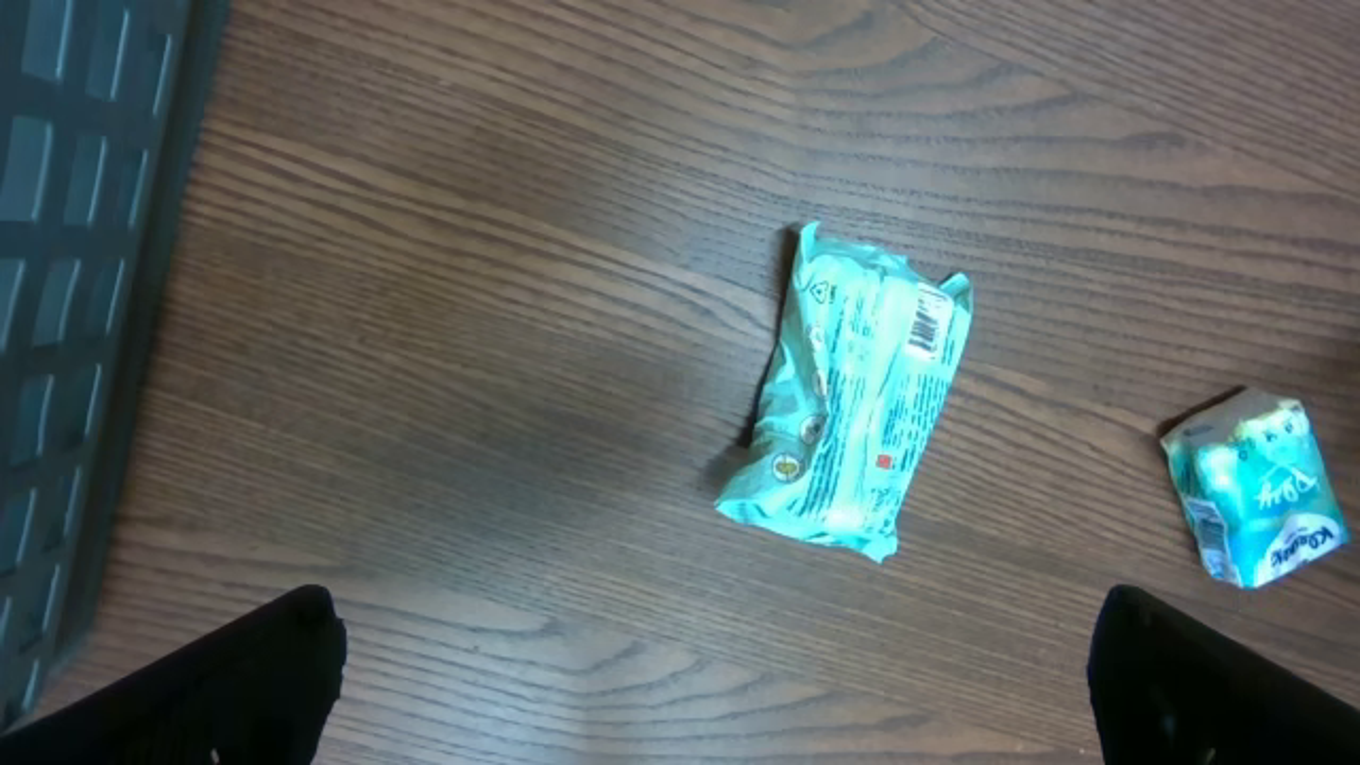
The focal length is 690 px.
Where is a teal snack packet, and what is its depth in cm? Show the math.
Pixel: (1244, 457)
Edges: (1223, 403), (1284, 575)
Span in the image = √((1284 - 1223)² + (575 - 403)²) = 182 px
True span ≈ 7.7 cm
Depth = focal length × true span / span in the image = 690 × 7.7 / 182 = 29.2 cm
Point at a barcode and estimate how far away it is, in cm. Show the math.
Pixel: (931, 304)
Edges: (924, 356), (937, 292)
Span in the image = √((937 - 924)² + (356 - 292)²) = 65 px
True span ≈ 2.6 cm
Depth = focal length × true span / span in the image = 690 × 2.6 / 65 = 27.6 cm
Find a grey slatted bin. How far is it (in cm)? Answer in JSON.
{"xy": [107, 60], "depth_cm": 18.9}
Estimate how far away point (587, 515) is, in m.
0.30
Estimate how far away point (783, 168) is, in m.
0.28
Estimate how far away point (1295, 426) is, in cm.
28.9
